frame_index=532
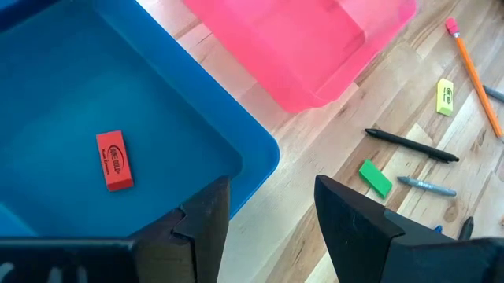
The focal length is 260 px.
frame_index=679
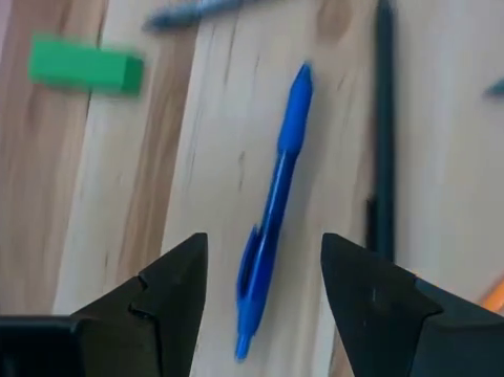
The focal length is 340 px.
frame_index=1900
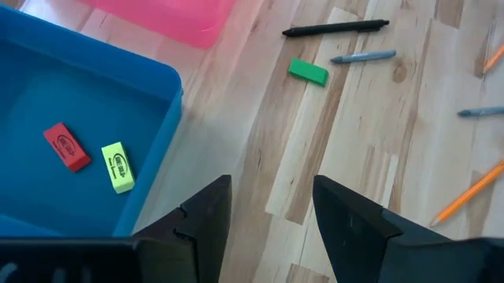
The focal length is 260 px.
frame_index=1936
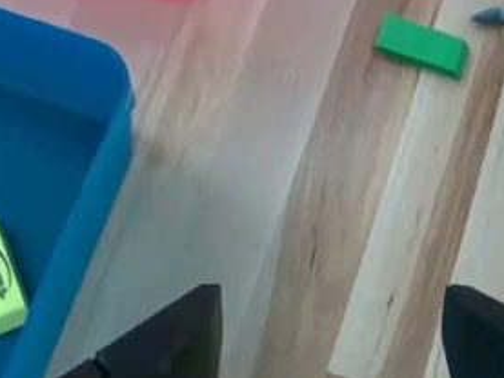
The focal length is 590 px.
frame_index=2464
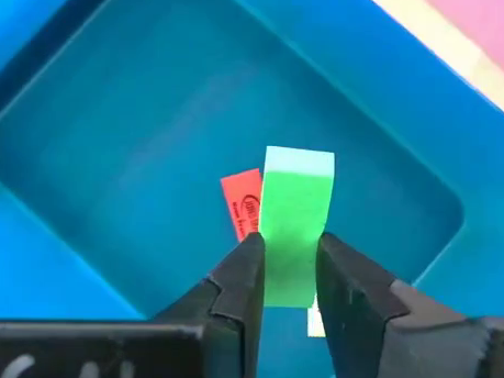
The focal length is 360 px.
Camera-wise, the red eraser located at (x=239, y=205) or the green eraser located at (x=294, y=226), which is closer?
The green eraser
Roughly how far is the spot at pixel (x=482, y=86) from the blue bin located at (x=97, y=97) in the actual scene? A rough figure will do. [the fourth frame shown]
About 19 cm
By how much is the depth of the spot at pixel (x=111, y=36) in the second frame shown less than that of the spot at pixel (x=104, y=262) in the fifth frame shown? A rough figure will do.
4 cm
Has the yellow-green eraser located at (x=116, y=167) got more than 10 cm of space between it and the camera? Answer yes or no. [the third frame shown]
Yes
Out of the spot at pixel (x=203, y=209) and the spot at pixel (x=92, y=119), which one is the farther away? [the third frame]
The spot at pixel (x=92, y=119)
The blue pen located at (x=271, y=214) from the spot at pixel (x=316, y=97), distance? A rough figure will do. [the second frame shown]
About 6 cm
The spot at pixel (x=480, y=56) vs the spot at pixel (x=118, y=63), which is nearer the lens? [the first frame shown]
The spot at pixel (x=118, y=63)
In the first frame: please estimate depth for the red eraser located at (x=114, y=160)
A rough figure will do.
About 22 cm
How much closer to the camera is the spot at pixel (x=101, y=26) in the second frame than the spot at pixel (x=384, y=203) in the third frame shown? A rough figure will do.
13 cm
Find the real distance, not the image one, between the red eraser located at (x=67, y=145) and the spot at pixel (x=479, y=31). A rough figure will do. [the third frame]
About 53 cm
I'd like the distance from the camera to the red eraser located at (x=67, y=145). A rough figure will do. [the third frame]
About 25 cm
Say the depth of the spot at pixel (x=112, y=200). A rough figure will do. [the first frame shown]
About 22 cm
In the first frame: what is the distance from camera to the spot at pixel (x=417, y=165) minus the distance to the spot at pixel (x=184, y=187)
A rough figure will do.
About 8 cm
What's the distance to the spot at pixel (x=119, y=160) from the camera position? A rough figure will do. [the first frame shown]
About 22 cm
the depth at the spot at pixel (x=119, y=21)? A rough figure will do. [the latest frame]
About 20 cm
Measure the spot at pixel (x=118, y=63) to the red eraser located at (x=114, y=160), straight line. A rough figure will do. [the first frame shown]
About 10 cm
